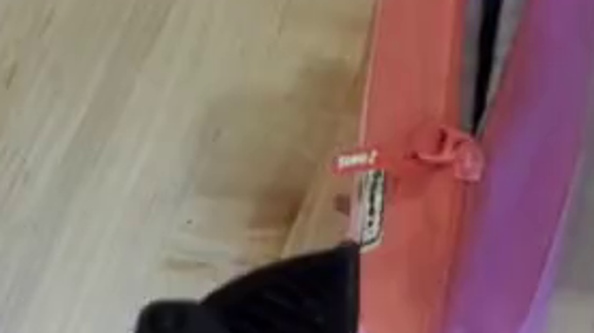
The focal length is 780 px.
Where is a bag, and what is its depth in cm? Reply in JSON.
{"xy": [464, 164], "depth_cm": 23.4}
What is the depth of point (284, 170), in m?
0.339
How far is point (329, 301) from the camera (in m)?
0.150
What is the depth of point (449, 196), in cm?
24.2
